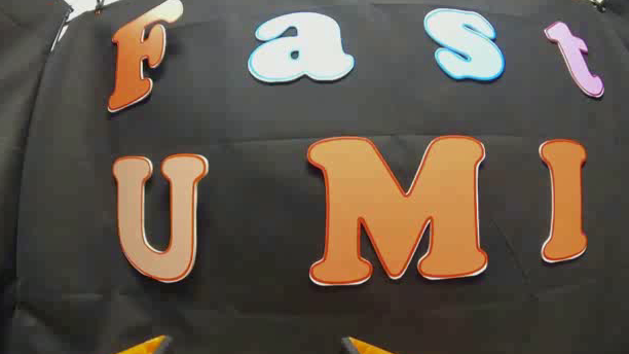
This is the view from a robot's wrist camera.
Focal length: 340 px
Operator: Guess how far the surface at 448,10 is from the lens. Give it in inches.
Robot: approx. 28.1in
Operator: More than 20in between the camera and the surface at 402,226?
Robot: yes
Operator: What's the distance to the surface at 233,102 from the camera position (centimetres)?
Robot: approx. 70.2cm
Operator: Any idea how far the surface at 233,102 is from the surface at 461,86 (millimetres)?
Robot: approx. 524mm
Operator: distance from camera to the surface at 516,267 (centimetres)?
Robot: approx. 61.3cm
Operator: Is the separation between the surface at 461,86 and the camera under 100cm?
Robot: yes
